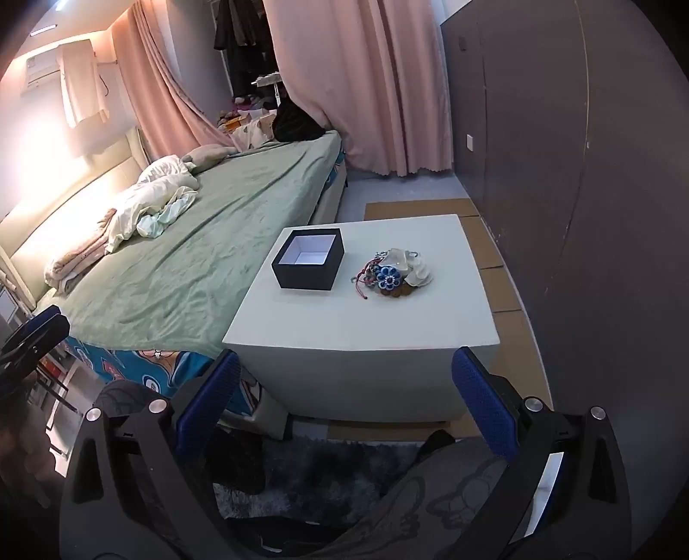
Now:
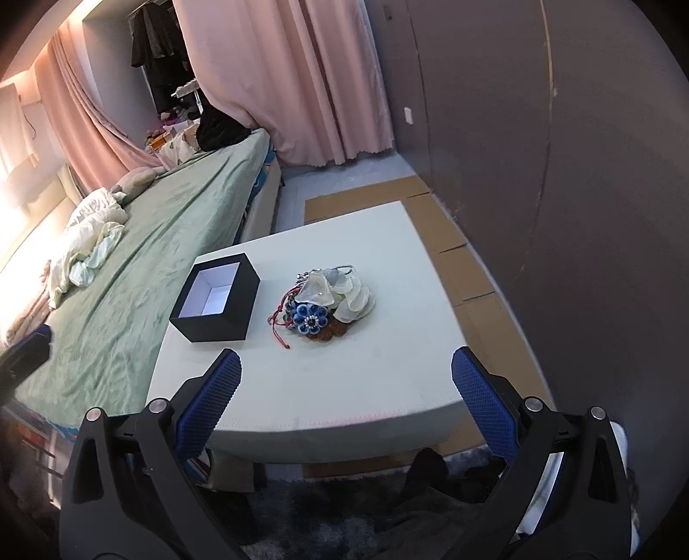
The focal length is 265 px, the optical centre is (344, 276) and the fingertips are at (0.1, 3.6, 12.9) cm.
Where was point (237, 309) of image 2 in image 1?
[330, 266]
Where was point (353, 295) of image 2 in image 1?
[420, 268]
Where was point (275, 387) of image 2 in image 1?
[354, 323]
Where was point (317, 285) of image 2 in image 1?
[395, 258]
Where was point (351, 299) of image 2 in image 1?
[418, 270]
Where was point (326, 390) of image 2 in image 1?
[393, 328]
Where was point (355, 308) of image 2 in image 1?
[421, 276]
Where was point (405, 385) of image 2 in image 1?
[449, 331]
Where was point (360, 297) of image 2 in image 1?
[424, 270]
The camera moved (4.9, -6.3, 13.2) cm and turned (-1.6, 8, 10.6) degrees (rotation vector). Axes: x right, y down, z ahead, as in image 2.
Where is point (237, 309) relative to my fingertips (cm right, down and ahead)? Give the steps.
In image 1: (330, 266)
Lens distortion: too large to triangulate
Estimated depth: about 32.8 cm
Right of the camera: about -14.2 cm
Down from the camera: about 4.3 cm
From the fingertips = (right, down, depth) - fingertips = (-14.2, 4.3, 32.8) - (0.1, 3.6, 12.9) = (-14.3, 0.7, 19.9) cm
Between the fingers? no
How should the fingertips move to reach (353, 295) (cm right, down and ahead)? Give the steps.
In image 1: (420, 268)
Lens distortion: small
Without the rotation = (420, 268) rotated by (1.6, -8, -10.6) degrees = (378, 251)
Parallax in y = 251 - 295 = -44 px
Pixels from centre = 251 - 276 = -25 px
Depth = (focal length * move down - pixels from centre * move ahead) / parallax = (265 * (-6.3) - (-25) * 13.2) / (-44) = (-1669.5 - (-330)) / (-44) = -1339.5 / (-44) = 30.4 cm
Right of the camera = (x - centre x) * depth / focal length = (353 - 344) * 30.4 / 265 = 1.0 cm
Down from the camera = (y - centre y) * depth / focal length = (295 - 276) * 30.4 / 265 = 2.2 cm
From the fingertips = (right, down, depth) - fingertips = (1.0, 2.2, 30.4) - (0.1, 3.6, 12.9) = (0.9, -1.4, 17.5) cm
Between the fingers? no
